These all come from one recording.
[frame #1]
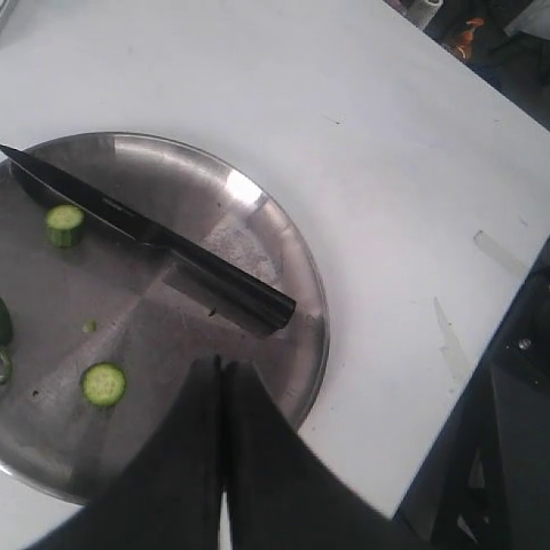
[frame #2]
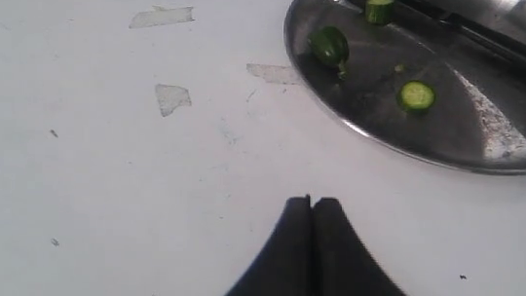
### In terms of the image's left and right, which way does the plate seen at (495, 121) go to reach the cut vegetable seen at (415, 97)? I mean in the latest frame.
left

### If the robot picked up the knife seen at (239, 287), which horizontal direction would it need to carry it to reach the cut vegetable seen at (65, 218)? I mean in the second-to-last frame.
left

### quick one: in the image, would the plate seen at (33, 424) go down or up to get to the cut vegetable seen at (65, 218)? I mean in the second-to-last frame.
up

